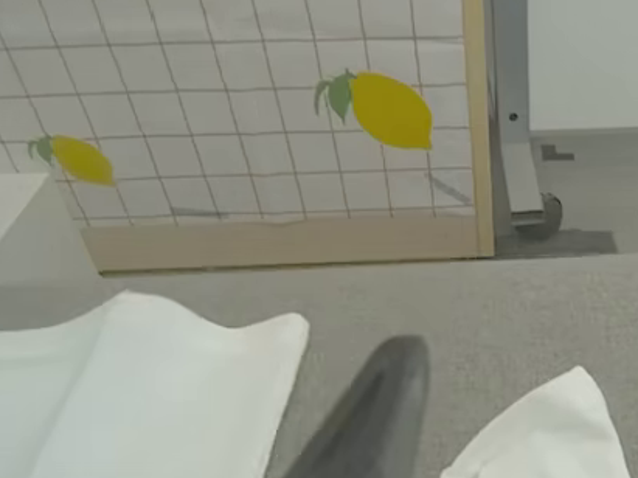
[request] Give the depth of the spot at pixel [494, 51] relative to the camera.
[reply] Looks like 91.7 cm.
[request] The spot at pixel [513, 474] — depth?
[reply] Estimated at 23.0 cm.
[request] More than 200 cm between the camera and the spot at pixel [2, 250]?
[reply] no
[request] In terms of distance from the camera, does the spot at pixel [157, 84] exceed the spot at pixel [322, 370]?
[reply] yes
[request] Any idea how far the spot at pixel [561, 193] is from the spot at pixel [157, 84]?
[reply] It comes to 53.7 cm.
